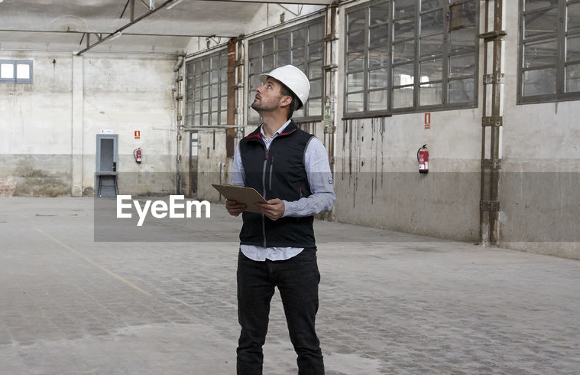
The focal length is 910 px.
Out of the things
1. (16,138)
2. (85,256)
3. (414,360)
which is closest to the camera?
(414,360)

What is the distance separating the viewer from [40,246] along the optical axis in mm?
15538

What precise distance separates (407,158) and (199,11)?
9.78 m

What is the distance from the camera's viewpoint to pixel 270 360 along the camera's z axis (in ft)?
22.6

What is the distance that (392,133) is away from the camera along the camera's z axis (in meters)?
19.9

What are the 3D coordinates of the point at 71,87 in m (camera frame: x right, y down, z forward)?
(-8.26, -3.77, 34.19)

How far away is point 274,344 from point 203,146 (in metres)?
25.4

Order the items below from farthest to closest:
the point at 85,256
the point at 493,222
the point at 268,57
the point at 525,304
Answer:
the point at 268,57, the point at 493,222, the point at 85,256, the point at 525,304

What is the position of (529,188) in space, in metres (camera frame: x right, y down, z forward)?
(4.01, 0.02, 15.52)

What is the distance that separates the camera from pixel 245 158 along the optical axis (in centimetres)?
506

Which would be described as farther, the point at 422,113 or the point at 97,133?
the point at 97,133

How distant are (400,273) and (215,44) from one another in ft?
65.7

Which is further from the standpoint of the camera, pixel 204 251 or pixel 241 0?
pixel 241 0

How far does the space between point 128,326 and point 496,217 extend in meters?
9.62

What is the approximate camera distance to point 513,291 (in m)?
10.9

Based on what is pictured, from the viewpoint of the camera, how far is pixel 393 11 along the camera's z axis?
19810 millimetres

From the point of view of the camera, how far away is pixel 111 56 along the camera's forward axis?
34.7 meters

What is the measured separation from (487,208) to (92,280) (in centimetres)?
795

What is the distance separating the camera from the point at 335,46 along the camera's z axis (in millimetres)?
22309

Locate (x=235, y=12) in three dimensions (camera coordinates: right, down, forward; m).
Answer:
(-1.62, -5.20, 27.24)

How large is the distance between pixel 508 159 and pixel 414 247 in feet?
7.29

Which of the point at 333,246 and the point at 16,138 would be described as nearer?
the point at 333,246

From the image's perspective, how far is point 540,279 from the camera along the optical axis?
12.0 m
